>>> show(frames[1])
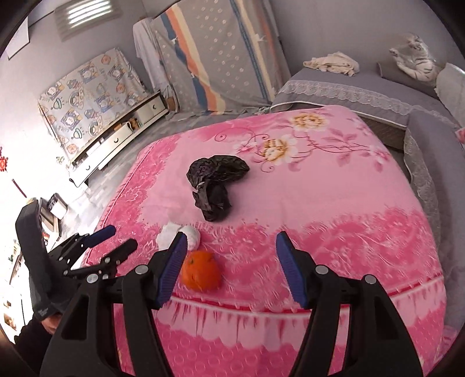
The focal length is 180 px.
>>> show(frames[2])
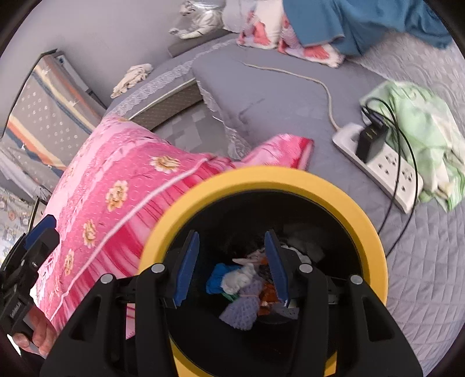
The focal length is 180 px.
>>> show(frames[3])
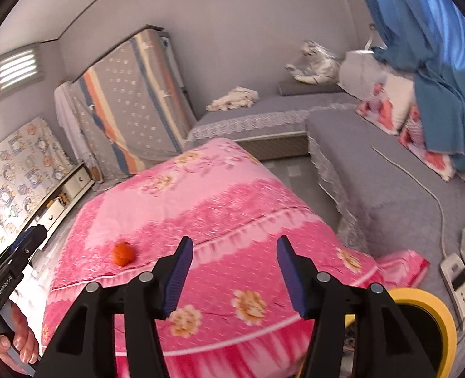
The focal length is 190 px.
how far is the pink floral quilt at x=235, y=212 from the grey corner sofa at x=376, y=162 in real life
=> 606mm
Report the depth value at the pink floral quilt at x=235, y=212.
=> 376mm
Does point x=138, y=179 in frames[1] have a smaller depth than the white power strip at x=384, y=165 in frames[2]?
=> no
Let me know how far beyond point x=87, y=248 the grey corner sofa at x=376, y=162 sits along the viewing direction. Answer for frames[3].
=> 173mm
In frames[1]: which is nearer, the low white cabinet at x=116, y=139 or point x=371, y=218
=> point x=371, y=218
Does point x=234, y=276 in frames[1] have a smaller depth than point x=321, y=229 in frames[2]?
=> no
